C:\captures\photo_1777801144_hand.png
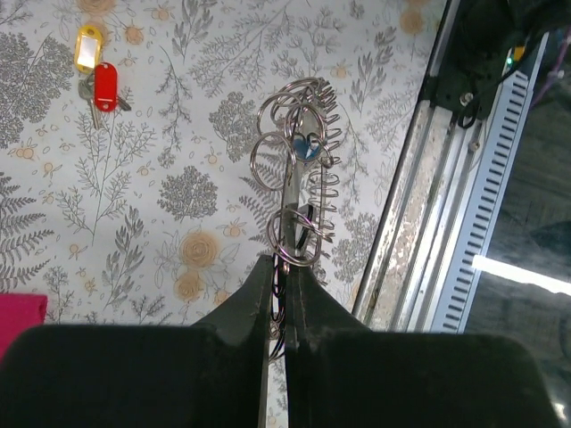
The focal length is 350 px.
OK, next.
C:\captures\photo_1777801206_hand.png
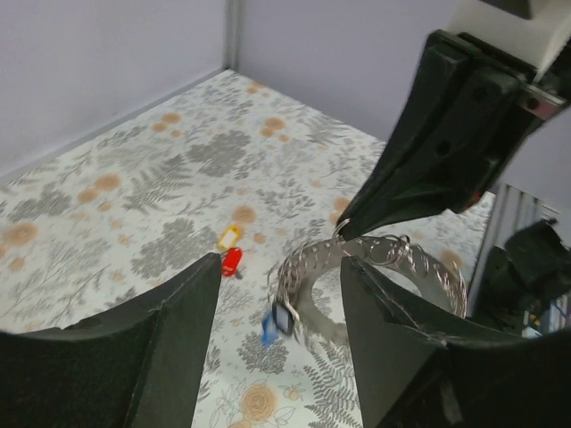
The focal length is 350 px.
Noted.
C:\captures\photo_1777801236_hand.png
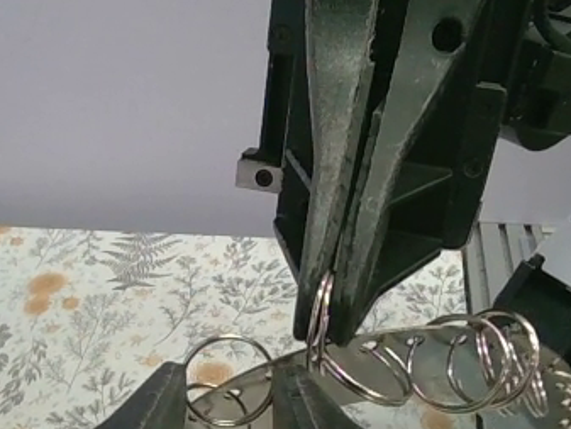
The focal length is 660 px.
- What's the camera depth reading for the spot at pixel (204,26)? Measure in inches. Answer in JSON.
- {"result_in": 29.8}
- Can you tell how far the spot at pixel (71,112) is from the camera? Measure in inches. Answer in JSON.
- {"result_in": 32.8}
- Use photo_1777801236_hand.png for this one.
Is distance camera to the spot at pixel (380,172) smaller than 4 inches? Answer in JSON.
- {"result": false}
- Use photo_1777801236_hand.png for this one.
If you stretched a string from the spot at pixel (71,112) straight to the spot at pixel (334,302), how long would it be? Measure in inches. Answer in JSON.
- {"result_in": 29.9}
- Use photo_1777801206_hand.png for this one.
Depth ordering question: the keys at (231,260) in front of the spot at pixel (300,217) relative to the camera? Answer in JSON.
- {"result": true}
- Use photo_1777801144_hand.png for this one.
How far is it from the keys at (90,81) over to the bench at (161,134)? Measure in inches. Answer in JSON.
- {"result_in": 3.6}
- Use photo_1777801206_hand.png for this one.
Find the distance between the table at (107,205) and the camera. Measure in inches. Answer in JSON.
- {"result_in": 21.7}
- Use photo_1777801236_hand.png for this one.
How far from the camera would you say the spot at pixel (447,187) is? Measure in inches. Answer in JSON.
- {"result_in": 7.9}
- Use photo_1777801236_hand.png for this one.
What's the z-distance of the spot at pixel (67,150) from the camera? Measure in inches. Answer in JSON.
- {"result_in": 33.9}
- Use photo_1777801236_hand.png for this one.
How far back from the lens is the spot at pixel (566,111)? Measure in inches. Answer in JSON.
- {"result_in": 11.9}
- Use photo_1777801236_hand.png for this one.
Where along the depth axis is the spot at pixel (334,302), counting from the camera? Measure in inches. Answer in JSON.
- {"result_in": 5.6}
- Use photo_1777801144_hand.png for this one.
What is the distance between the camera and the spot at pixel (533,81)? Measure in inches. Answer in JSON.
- {"result_in": 16.3}
